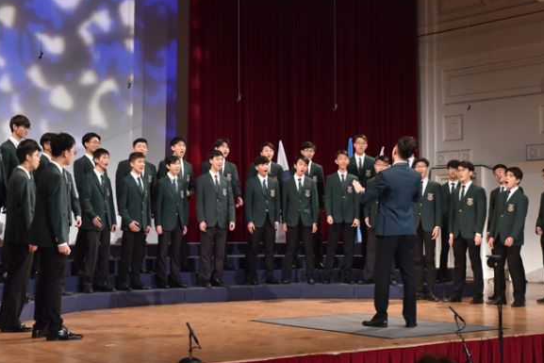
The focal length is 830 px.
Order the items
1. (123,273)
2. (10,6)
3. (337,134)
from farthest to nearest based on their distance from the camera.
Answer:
(337,134) → (10,6) → (123,273)

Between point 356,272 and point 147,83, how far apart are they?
128 inches

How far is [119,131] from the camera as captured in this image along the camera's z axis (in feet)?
30.0

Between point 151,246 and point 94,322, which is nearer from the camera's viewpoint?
point 94,322

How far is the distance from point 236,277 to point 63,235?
3.50 meters

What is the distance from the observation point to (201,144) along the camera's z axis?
9.58m

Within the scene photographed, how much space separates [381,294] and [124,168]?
2.99 m

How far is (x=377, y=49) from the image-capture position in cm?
1125

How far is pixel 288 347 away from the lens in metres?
4.36

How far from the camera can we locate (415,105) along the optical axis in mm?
11419

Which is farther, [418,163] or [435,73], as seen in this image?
[435,73]

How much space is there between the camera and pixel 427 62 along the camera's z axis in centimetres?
1139

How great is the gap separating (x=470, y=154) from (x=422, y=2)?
223cm

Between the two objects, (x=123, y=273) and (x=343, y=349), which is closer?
(x=343, y=349)

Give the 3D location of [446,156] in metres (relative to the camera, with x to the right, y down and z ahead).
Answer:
(2.33, -0.34, 11.17)

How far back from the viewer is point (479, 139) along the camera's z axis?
10.8m

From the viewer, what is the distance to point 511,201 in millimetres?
7082

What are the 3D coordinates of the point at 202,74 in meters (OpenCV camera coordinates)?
(-0.81, -1.24, 9.64)

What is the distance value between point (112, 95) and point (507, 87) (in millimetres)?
4936

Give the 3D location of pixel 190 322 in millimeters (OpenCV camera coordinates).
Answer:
(-555, 967, 5707)

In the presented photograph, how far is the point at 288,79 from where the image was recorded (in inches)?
413

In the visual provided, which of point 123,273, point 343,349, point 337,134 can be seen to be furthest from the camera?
point 337,134

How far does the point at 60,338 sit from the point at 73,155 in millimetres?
1066
